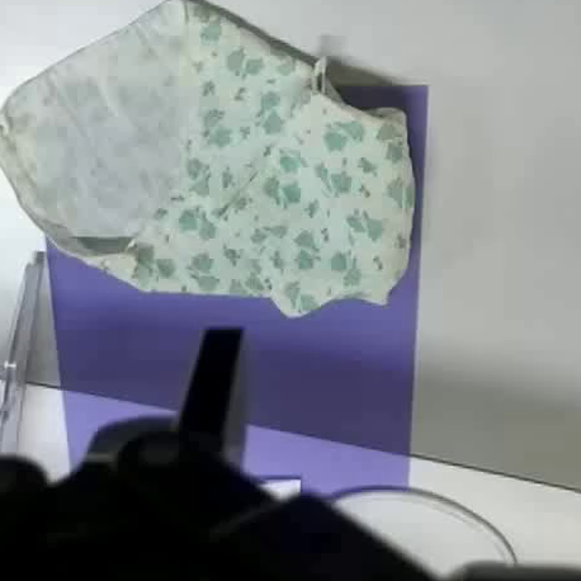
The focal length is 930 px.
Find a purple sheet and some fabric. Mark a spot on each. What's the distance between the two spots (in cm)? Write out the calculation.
Purple sheet: at (329, 362), depth ~ 68.7 cm
Fabric: at (204, 178), depth ~ 61.8 cm
Gap in the image plane ~ 15.4 cm
Depth gap = 68.7 - 61.8 = 6.9 cm
Straight-line distance = sqrt(gap in the image plane**2 + depth gap**2) = sqrt(15.4**2 + 6.9**2) = 16.9 cm
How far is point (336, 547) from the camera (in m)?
0.091
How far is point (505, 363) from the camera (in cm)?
70.3
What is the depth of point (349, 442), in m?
0.714
